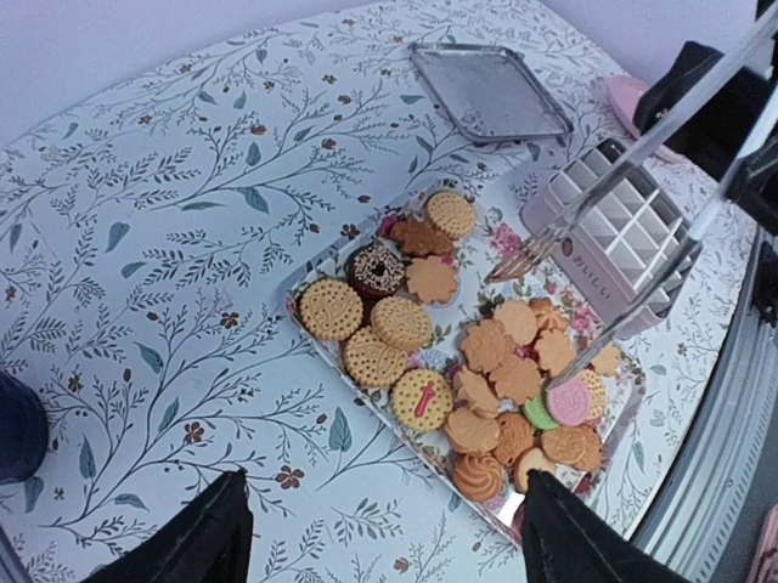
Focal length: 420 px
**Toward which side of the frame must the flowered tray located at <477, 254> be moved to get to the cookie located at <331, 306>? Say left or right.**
left

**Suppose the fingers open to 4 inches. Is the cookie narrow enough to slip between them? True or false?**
true

